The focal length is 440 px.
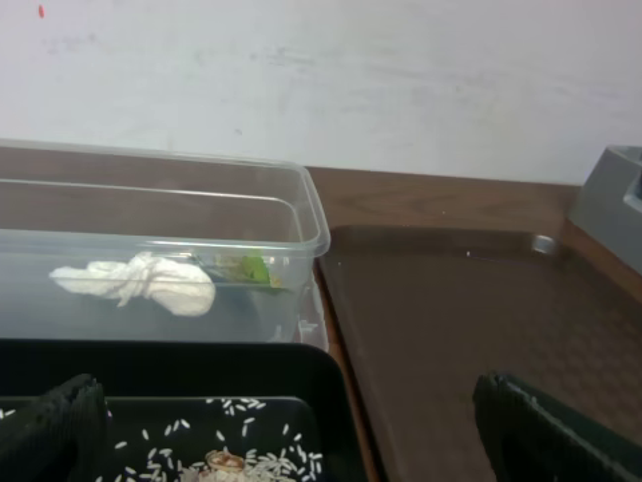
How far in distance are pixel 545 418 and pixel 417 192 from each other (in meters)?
0.544

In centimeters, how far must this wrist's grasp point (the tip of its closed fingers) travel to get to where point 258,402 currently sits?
19.7

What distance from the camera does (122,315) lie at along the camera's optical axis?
10.32 inches

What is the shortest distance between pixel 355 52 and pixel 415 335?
0.369 metres

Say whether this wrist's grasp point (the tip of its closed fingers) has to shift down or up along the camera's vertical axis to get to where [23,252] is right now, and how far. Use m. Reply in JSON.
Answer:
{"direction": "up", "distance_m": 0.028}

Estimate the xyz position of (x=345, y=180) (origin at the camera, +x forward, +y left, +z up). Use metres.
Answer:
(0.600, -0.033, 0.083)

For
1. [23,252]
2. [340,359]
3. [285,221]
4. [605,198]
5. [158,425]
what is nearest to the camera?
[23,252]

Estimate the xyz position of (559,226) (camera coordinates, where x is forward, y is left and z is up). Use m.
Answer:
(0.582, -0.306, 0.018)

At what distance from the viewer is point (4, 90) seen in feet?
1.626

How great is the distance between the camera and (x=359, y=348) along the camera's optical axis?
0.330 metres

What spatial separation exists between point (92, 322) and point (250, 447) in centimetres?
12.4

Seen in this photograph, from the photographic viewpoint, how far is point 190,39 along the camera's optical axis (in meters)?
0.506

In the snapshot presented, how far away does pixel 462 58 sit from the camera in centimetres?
57.9

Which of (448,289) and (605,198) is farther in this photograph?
(605,198)

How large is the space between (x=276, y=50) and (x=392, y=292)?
333mm

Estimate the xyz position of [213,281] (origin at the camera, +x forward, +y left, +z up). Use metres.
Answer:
(0.260, 0.066, -0.025)

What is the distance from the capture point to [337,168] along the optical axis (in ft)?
2.066

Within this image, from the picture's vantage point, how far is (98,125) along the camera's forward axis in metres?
0.537

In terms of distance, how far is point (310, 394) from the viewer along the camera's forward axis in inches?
10.94

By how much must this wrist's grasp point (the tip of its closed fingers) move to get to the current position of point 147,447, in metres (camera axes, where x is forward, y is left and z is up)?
(0.143, 0.090, -0.083)

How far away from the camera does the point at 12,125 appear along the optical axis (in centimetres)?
51.8

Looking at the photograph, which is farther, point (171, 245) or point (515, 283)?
point (515, 283)

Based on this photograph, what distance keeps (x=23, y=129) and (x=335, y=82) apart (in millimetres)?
404

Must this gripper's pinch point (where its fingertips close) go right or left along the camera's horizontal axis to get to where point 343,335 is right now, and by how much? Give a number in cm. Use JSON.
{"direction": "right", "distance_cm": 2.5}

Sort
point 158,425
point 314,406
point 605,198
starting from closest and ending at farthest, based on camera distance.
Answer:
point 158,425 → point 314,406 → point 605,198

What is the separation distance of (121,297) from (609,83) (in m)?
0.697

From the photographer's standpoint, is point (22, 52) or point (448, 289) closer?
point (448, 289)
